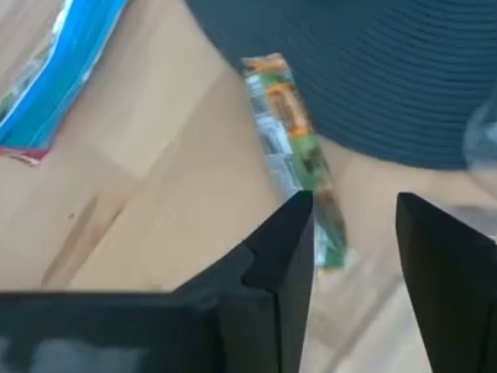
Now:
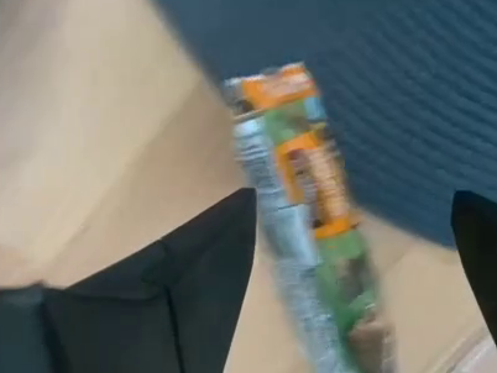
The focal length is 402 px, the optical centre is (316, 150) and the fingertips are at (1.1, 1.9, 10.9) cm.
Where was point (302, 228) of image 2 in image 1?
[282, 134]
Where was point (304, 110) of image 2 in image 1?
[281, 74]
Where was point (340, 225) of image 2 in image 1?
[301, 130]
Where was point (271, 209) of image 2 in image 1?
[265, 122]
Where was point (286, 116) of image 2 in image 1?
[271, 75]
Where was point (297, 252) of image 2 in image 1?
[280, 145]
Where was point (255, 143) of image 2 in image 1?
[256, 87]
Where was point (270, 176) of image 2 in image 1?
[265, 104]
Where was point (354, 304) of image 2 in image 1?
[313, 174]
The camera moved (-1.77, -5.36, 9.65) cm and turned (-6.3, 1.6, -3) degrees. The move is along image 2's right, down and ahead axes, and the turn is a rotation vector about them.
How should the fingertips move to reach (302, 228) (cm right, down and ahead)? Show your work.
Match in image 1: (282, 134)
Lens distortion: small
Without the rotation = (282, 134) rotated by (6.3, -1.6, 3) degrees = (272, 87)
Disparity in y = 87 - 228 = -141 px
Pixels from centre = 87 - 150 = -63 px
Depth = (focal length * move down - pixels from centre * move ahead) / disparity = (402 * (-5.36) - (-63) * 9.65) / (-141) = (-2154.72 - (-607.95)) / (-141) = -1546.77 / (-141) = 11.0 cm
Right of the camera = (x - centre x) * depth / focal length = (302 - 316) * 11.0 / 402 = -0.4 cm
Down from the camera = (y - centre y) * depth / focal length = (228 - 150) * 11.0 / 402 = 2.1 cm
Offset = (right, down, depth) - fingertips = (-0.4, 2.1, 11.0) - (1.1, 1.9, 10.9) = (-1.5, 0.2, 0.1) cm
Between the fingers? yes
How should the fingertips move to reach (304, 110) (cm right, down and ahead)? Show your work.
Match in image 1: (281, 74)
Lens distortion: small
Without the rotation = (281, 74) rotated by (6.3, -1.6, 3) degrees = (274, 25)
Disparity in y = 25 - 110 = -85 px
Pixels from centre = 25 - 150 = -125 px
Depth = (focal length * move down - pixels from centre * move ahead) / disparity = (402 * (-5.36) - (-125) * 9.65) / (-85) = (-2154.72 - (-1206.25)) / (-85) = -948.47 / (-85) = 11.2 cm
Right of the camera = (x - centre x) * depth / focal length = (304 - 316) * 11.2 / 402 = -0.3 cm
Down from the camera = (y - centre y) * depth / focal length = (110 - 150) * 11.2 / 402 = -1.1 cm
Offset = (right, down, depth) - fingertips = (-0.3, -1.1, 11.2) - (1.1, 1.9, 10.9) = (-1.4, -3.0, 0.3) cm
Between the fingers? no
